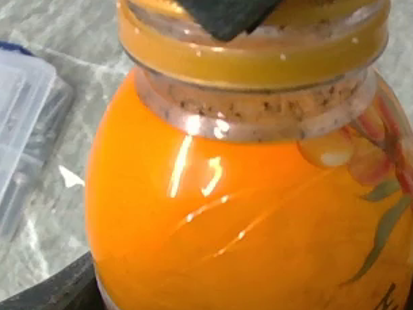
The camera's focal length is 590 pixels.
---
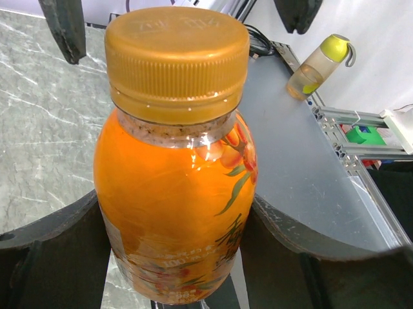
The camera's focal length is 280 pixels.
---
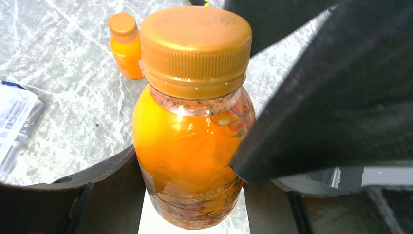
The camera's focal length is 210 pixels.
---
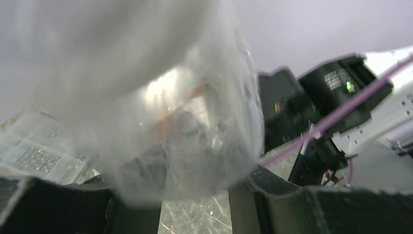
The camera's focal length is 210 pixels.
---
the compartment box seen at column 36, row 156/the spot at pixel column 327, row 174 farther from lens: the spot at pixel column 327, row 174
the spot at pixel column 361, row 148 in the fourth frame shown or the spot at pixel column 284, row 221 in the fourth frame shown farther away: the spot at pixel column 361, row 148 in the fourth frame shown
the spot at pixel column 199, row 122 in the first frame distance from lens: 82 millimeters
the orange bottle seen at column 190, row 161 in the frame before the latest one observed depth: 85 millimeters
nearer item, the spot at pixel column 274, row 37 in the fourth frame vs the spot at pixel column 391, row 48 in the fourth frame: the spot at pixel column 391, row 48 in the fourth frame
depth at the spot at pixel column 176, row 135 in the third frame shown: 81 millimeters
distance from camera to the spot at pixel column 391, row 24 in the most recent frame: 539 millimeters
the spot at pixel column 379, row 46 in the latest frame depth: 582 millimeters
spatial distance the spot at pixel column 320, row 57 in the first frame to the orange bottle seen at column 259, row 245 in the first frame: 28 millimeters
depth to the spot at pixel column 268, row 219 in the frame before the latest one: 80 millimeters
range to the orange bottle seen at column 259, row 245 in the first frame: 83 millimeters
